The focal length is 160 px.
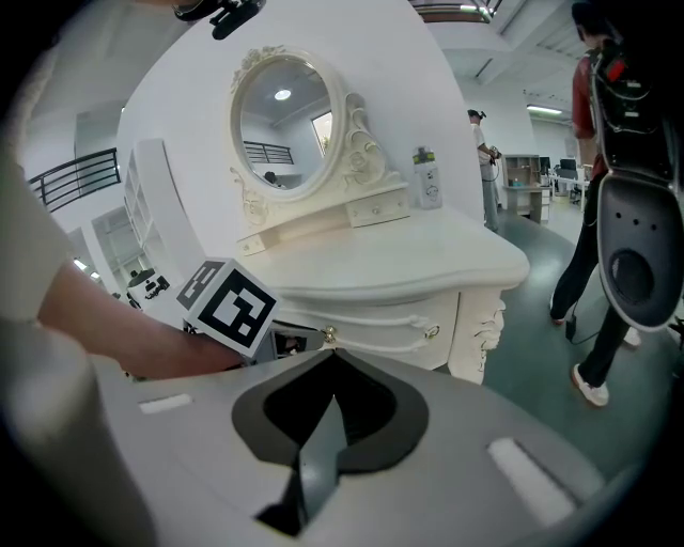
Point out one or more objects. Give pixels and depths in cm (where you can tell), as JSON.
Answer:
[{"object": "mirror", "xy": [285, 124]}, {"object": "chair", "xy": [633, 247]}, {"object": "bottle", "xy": [430, 176], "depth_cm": 37.3}]

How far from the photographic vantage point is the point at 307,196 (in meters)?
0.558

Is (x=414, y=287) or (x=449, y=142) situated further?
(x=449, y=142)

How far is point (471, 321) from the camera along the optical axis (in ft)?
0.650

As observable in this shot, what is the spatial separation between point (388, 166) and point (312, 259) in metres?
0.396

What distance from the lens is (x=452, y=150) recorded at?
0.373 m

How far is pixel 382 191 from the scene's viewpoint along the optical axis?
1.256 feet

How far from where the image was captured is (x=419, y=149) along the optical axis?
1.156 ft

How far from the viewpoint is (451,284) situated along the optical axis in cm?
16.3

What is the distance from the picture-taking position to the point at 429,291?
0.560 ft

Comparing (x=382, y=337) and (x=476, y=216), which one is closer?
(x=382, y=337)

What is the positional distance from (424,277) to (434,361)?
0.700 ft

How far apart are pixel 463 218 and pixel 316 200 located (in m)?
0.467

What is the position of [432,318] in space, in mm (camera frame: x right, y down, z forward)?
(132, 67, 211)

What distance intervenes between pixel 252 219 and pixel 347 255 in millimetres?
611

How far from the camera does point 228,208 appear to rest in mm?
720

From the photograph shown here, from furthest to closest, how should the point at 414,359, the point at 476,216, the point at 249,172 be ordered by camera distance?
1. the point at 249,172
2. the point at 476,216
3. the point at 414,359

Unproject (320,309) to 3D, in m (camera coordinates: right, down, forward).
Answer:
(-0.034, 0.060, 0.257)
